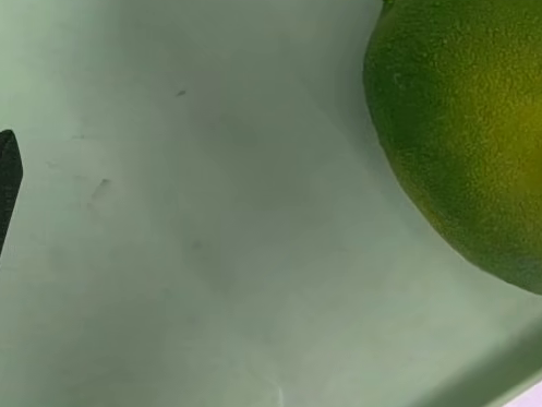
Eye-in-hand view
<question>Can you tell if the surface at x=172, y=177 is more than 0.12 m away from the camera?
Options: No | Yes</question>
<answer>Yes</answer>
